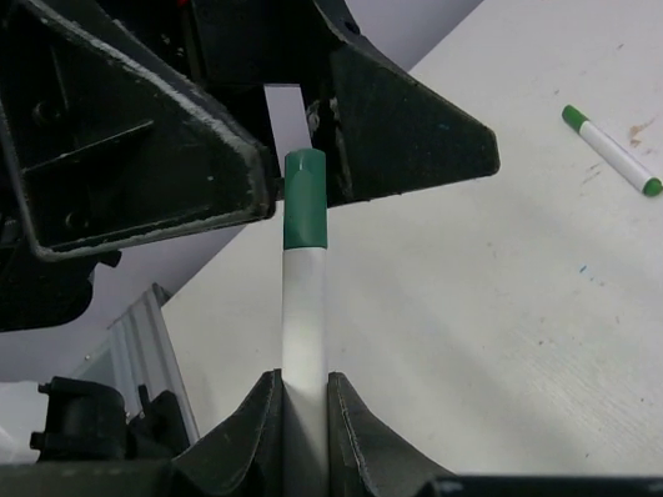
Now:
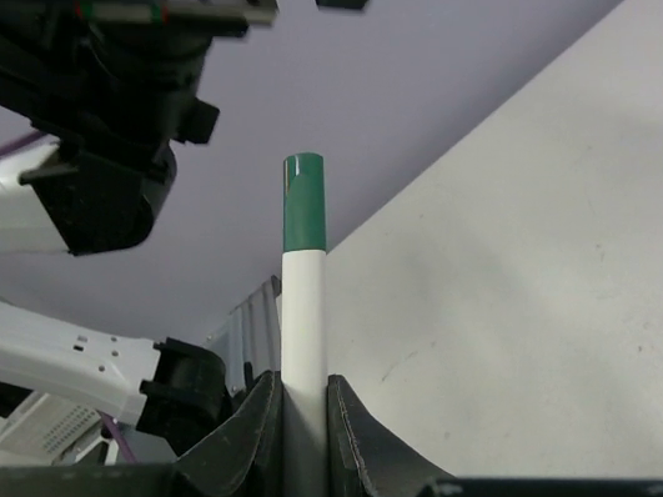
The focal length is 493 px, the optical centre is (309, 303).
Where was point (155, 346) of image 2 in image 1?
[40, 389]
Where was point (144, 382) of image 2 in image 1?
[34, 435]
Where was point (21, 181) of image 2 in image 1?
moved
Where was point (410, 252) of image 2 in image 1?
hidden
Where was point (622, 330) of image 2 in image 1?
[522, 325]
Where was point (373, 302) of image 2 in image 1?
[273, 308]
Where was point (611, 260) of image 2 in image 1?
[503, 258]
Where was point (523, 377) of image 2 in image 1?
[438, 378]
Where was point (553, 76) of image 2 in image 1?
[424, 74]
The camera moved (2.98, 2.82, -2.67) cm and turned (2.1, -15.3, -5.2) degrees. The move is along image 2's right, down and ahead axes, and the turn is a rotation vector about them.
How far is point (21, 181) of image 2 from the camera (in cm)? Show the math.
In image 1: it moved, so can't triangulate
Depth: about 27.6 cm
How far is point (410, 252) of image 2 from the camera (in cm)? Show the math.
In image 1: hidden, so can't triangulate
Depth: about 55.0 cm
